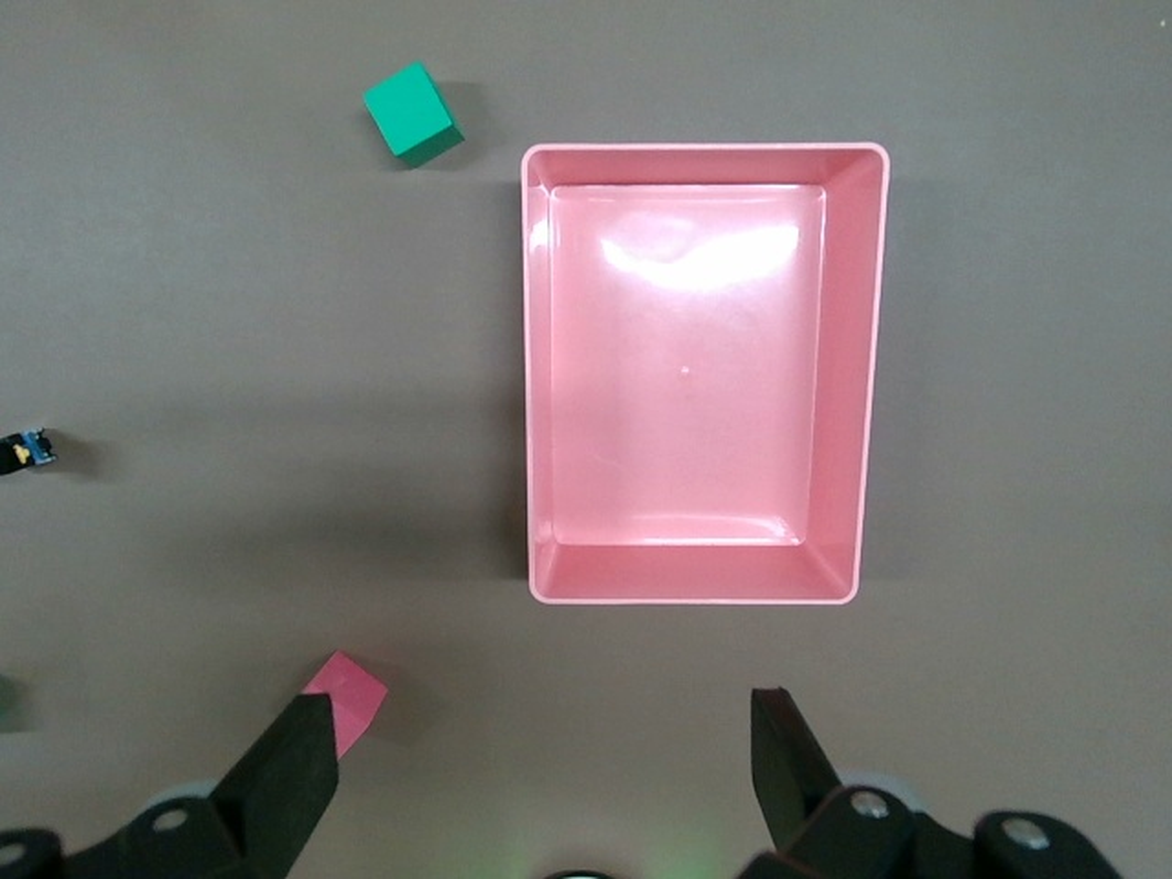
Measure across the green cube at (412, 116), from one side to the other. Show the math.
True size ≈ 4.9 cm
Edge pixels: (383, 132), (442, 100)
Apparent size = √((442 − 383)² + (132 − 100)²) = 67 px
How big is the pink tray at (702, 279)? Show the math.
True size ≈ 32.6 cm
Edge pixels: (705, 145), (705, 601)
Apparent size = 601 − 145 = 456 px
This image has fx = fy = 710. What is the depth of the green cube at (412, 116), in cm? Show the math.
Depth = focal length × true size ÷ apparent size = 710 × 4.9 ÷ 67 = 51.9 cm
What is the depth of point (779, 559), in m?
0.588
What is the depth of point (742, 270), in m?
0.567
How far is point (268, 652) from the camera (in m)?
0.649
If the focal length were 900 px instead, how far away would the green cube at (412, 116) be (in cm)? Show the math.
Depth = focal length × true size ÷ apparent size = 900 × 4.9 ÷ 67 = 65.8 cm
